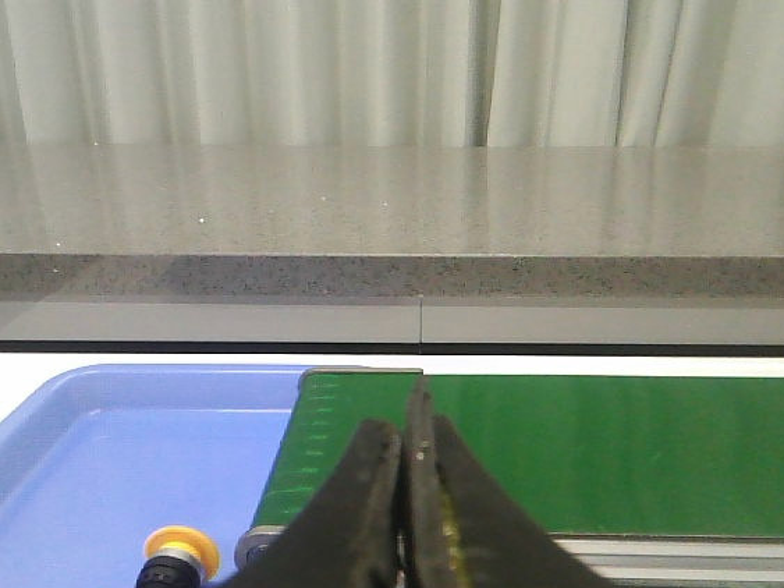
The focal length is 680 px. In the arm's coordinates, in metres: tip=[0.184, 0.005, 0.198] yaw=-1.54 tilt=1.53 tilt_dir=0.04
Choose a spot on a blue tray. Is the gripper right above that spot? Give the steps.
Blue tray: pixel (38, 460)
Going straight down, the gripper lands: below the image
Error right in the image ~ -0.230 m
Error up in the image ~ 0.284 m
Image right, in the arm's axes = (cos(yaw), sin(yaw)) = (cos(-1.54), sin(-1.54)) = (0.031, -1.000)
Image up, in the arm's axes = (-sin(yaw), cos(yaw)) = (1.000, 0.031)
Move = error right * image right + error up * image up = -0.230 * (0.031, -1.000) + 0.284 * (1.000, 0.031) = (0.277, 0.239) m
New position = tip + move = (0.184, 0.005) + (0.277, 0.239) = (0.461, 0.244) m
Distance to move = sqrt(0.277**2 + 0.239**2) = 0.366 m
Lined up (within 0.02 m)? 0.366 >= 0.02, so no
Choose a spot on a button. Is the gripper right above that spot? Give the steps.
Button: pixel (165, 565)
Going straight down, the gripper lands: below the image
Error right in the image ~ -0.108 m
Error up in the image ~ 0.164 m
Image right, in the arm's axes = (cos(yaw), sin(yaw)) = (cos(-1.54), sin(-1.54)) = (0.031, -1.000)
Image up, in the arm's axes = (-sin(yaw), cos(yaw)) = (1.000, 0.031)
Move = error right * image right + error up * image up = -0.108 * (0.031, -1.000) + 0.164 * (1.000, 0.031) = (0.161, 0.113) m
New position = tip + move = (0.184, 0.005) + (0.161, 0.113) = (0.345, 0.118) m
Distance to move = sqrt(0.161**2 + 0.113**2) = 0.197 m
Lined up (within 0.02 m)? 0.197 >= 0.02, so no
